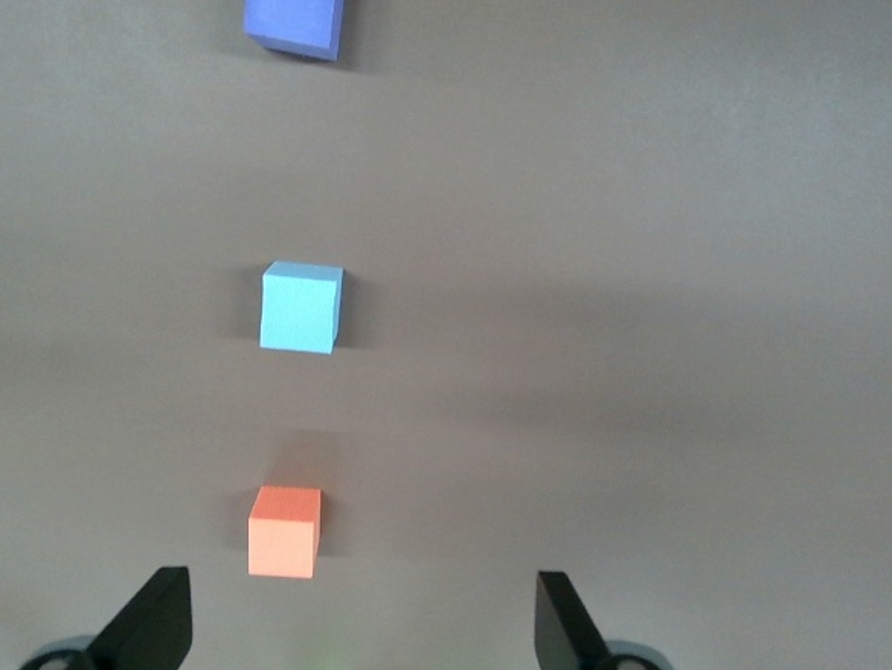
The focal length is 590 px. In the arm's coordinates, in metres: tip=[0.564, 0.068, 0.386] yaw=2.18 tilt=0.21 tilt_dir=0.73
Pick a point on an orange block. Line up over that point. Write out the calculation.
Orange block: pixel (284, 519)
Spot straight below the gripper: (380, 296)
Error right in the image ~ -0.093 m
Error up in the image ~ -0.198 m
Image right, in the arm's axes = (cos(yaw), sin(yaw)) = (cos(2.18), sin(2.18)) = (-0.572, 0.820)
Image up, in the arm's axes = (-sin(yaw), cos(yaw)) = (-0.820, -0.572)
Move = error right * image right + error up * image up = -0.093 * (-0.572, 0.820) + (-0.198) * (-0.820, -0.572) = (0.216, 0.037) m
Target = tip + move = (0.564, 0.068) + (0.216, 0.037) = (0.780, 0.105) m
Length of the move = sqrt(0.216**2 + 0.037**2) = 0.219 m
Already lined up (within 0.02 m)? 0.219 >= 0.02, so no
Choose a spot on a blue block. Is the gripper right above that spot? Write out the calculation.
Blue block: pixel (301, 293)
Spot straight below the gripper: (380, 296)
Error right in the image ~ -0.062 m
Error up in the image ~ 0.015 m
Image right, in the arm's axes = (cos(yaw), sin(yaw)) = (cos(2.18), sin(2.18)) = (-0.572, 0.820)
Image up, in the arm's axes = (-sin(yaw), cos(yaw)) = (-0.820, -0.572)
Move = error right * image right + error up * image up = -0.062 * (-0.572, 0.820) + 0.015 * (-0.820, -0.572) = (0.023, -0.059) m
Target = tip + move = (0.564, 0.068) + (0.023, -0.059) = (0.587, 0.009) m
Length of the move = sqrt(0.023**2 + (-0.059)**2) = 0.063 m
Lined up (within 0.02 m)? 0.063 >= 0.02, so no
